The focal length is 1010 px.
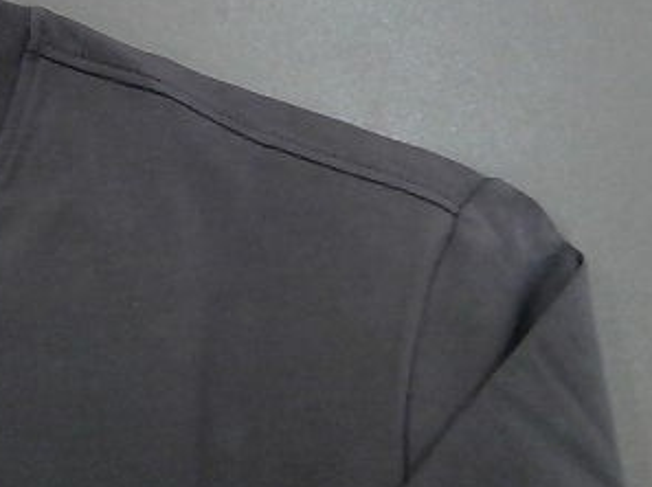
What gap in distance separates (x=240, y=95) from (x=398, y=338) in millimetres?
81

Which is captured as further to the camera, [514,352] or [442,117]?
[442,117]

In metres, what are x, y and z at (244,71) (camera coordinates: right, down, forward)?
(-0.023, -0.049, 0.288)

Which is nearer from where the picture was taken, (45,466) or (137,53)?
(45,466)

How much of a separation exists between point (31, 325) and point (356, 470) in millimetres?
90

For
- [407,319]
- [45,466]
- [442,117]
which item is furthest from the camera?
[442,117]

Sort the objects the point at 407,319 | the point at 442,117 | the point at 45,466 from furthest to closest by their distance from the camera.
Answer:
the point at 442,117, the point at 407,319, the point at 45,466

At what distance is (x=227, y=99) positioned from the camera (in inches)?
11.18

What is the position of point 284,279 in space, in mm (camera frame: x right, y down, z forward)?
(-11, 10, 269)

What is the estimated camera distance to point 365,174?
0.279m

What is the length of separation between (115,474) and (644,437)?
131 mm

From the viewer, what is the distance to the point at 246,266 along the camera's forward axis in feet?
0.881

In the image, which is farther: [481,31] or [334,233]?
[481,31]

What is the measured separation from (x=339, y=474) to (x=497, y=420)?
0.042 meters

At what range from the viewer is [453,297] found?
27.0cm

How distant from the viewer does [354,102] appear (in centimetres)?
28.9

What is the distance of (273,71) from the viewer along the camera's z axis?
0.289 metres

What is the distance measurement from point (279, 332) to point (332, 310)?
15 mm

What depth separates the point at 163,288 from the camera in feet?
0.867

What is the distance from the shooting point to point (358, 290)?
0.269 meters

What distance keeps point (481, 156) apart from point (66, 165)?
11.5 cm

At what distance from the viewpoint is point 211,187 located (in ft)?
0.901

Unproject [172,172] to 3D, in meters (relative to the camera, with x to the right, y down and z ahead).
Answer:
(-0.042, -0.020, 0.275)
